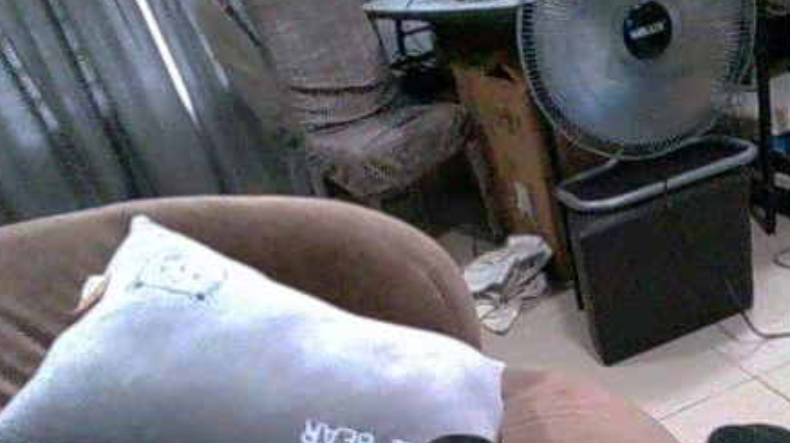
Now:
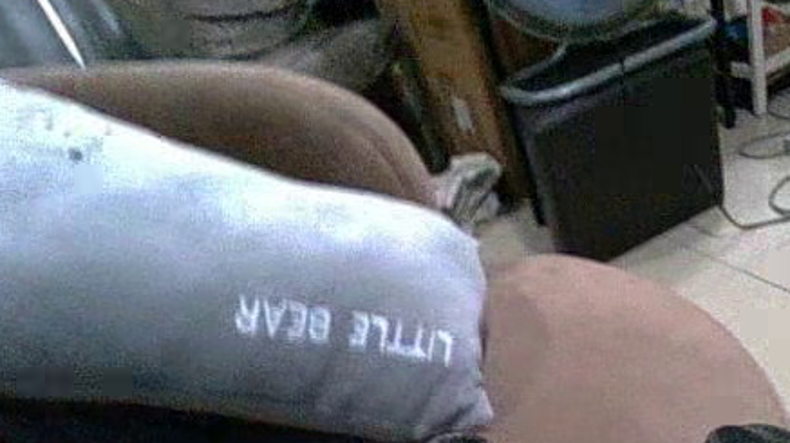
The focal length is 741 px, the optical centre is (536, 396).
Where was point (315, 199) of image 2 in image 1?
[373, 338]
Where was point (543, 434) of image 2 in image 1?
out of view
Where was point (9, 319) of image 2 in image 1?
[139, 426]
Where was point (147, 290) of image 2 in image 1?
[239, 410]
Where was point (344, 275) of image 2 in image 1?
[388, 408]
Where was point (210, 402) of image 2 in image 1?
out of view
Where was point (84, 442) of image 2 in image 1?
out of view
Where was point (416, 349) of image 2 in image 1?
out of view
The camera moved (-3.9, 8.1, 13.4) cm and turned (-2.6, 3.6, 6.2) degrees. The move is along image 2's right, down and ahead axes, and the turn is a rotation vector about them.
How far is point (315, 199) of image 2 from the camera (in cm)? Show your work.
In image 1: (373, 338)
Lens distortion: small
Without the rotation = (373, 338) rotated by (2.6, -3.6, -6.2) degrees = (315, 324)
Disparity in y = 324 - 199 = 125 px
Pixels from centre = 324 - 396 = -72 px
Depth = (focal length * move down - pixels from centre * move ahead) / disparity = (741 * 8.1 - (-72) * 13.4) / 125 = (6002.1 - (-964.8)) / 125 = 6966.9 / 125 = 55.7 cm
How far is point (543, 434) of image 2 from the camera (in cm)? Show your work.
In image 1: out of view, so can't triangulate
Depth by eye: about 50.8 cm
